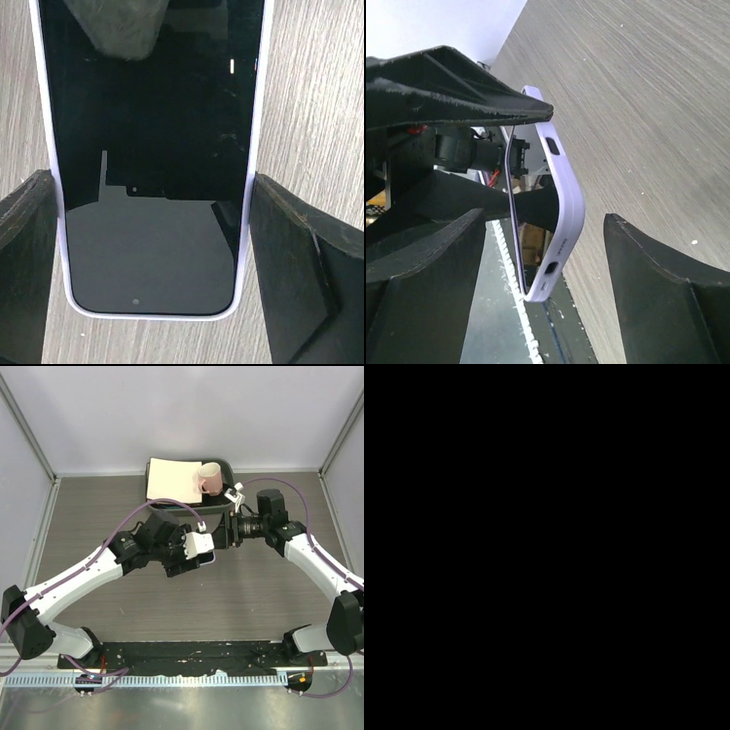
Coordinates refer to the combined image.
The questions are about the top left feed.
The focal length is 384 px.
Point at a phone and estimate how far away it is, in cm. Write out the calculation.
Position in the image: (145, 140)
Opposite edges: (48, 146), (259, 121)
Size in pixels = sqrt((259 - 48)**2 + (146 - 121)**2) = 212 px
Actual size ~ 7.4 cm
Depth = focal length * actual size / size in pixels = 384 * 7.4 / 212 = 13.4 cm
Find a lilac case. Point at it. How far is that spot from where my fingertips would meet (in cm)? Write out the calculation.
Where the fingertips would meet: at (156, 179), depth ~ 14.9 cm
Lilac case: at (145, 314), depth ~ 16.6 cm
Ahead = object depth - fingertip depth = 16.6 - 14.9 = 1.7 cm
Right of the fingertips ~ -0.5 cm
Down from the fingertips ~ 6.1 cm
Distance = sqrt(ahead**2 + right**2 + down**2) = sqrt(1.7**2 + (-0.5)**2 + 6.1**2) = 6.4 cm
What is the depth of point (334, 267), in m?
0.076
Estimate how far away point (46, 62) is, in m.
0.123
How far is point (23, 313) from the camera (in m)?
0.100
